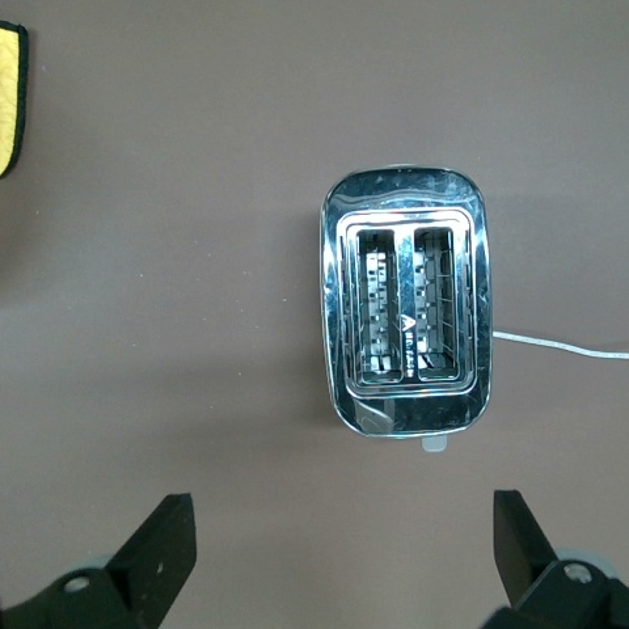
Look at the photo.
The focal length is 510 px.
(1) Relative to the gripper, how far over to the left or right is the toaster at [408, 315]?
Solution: right by 1.6 in
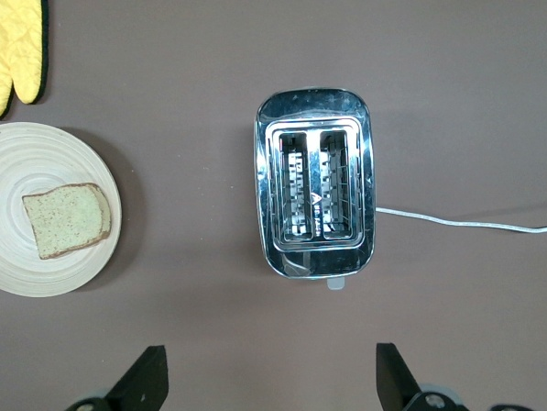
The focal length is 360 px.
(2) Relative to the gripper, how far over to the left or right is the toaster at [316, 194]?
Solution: right by 1.6 in
